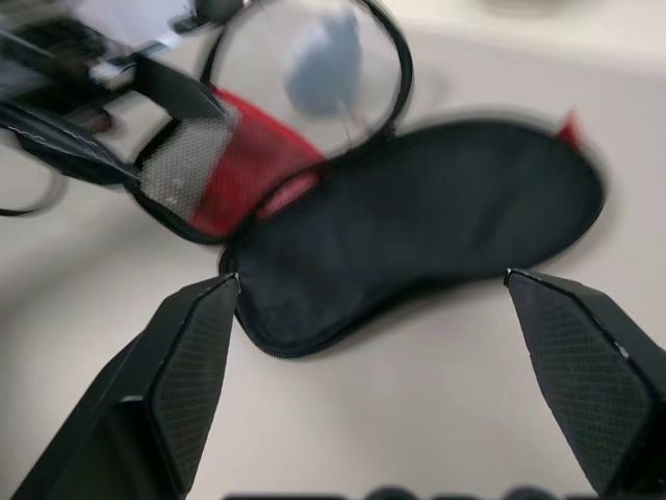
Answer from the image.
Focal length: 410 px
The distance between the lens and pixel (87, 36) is 0.204 meters.
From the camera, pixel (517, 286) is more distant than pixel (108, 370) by 0.038 meters.
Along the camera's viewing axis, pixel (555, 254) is 0.234 meters out.
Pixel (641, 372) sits 0.061 meters from the camera.
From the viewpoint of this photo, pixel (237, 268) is 0.286 meters away.
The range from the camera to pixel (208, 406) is 0.081 meters.
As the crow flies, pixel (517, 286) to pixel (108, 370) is 0.090 meters.
